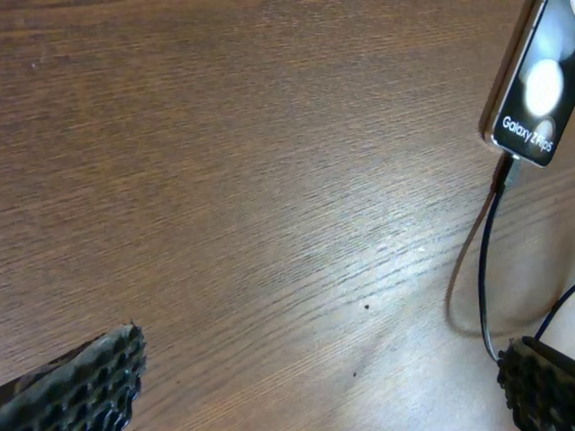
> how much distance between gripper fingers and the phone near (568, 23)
25.3 cm.
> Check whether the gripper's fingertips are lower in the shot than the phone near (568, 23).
Yes.
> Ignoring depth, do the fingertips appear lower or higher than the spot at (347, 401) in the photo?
Higher.
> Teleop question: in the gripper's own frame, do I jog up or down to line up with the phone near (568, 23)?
Up.
